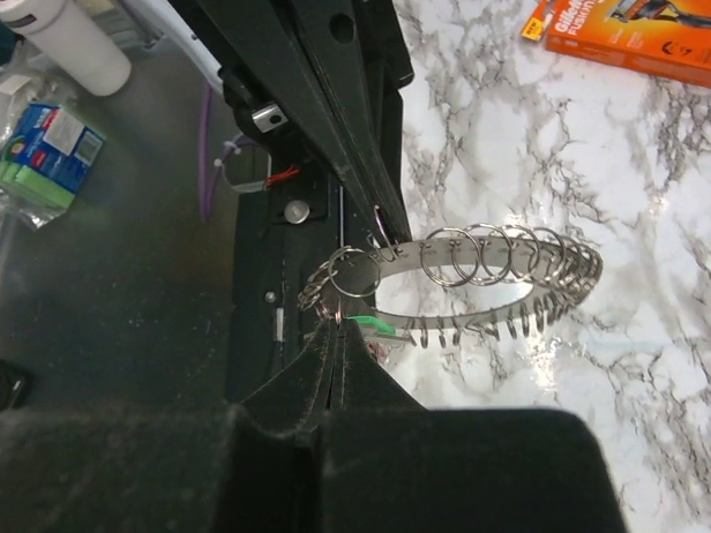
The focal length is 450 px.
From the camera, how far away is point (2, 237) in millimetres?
637

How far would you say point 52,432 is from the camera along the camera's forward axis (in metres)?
0.03

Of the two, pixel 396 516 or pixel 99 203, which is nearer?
pixel 396 516

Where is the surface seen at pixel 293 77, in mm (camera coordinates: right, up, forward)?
(-21, 65, 156)

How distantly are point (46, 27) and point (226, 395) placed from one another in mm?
512

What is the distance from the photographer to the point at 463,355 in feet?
1.38

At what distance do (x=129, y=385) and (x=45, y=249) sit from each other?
0.25 meters

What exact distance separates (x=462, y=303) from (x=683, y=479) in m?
0.22

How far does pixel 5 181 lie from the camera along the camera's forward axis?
1.850 ft

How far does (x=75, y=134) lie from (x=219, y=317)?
0.34 meters

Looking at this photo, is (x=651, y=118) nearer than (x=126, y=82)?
Yes

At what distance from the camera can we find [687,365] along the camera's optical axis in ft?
1.22

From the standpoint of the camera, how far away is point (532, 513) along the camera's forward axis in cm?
2.9

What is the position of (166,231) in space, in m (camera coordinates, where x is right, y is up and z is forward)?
(-0.234, 0.044, 0.563)

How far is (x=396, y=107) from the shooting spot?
208 mm

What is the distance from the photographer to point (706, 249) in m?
0.40

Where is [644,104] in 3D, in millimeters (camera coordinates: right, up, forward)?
(297, 166, 458)

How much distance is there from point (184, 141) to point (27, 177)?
7.64 inches

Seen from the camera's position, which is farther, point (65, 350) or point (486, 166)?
point (65, 350)

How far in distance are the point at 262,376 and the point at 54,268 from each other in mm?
344

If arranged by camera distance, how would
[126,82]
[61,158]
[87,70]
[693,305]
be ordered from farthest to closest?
[126,82] > [87,70] > [61,158] > [693,305]

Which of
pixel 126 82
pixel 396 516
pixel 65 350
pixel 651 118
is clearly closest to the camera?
pixel 396 516

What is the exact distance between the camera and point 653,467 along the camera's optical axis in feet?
1.16
